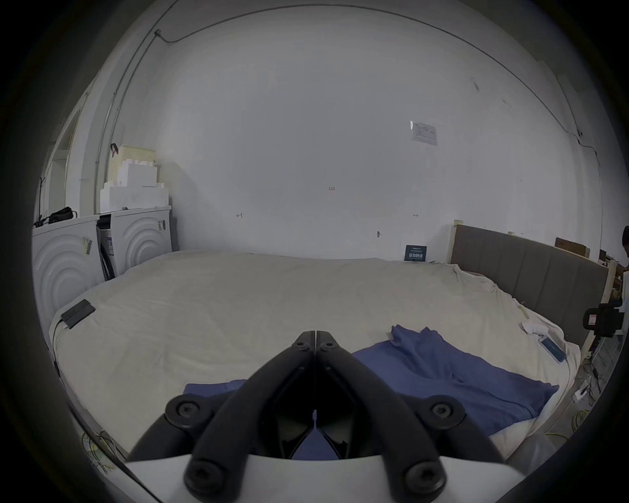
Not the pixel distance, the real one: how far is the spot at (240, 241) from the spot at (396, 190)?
116.5 centimetres
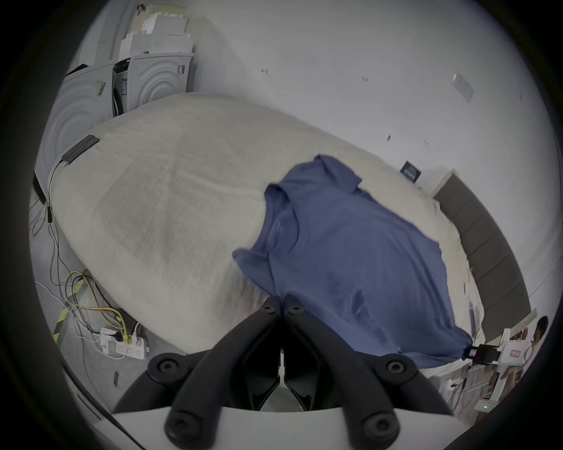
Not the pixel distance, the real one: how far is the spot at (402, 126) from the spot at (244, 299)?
132.9 centimetres
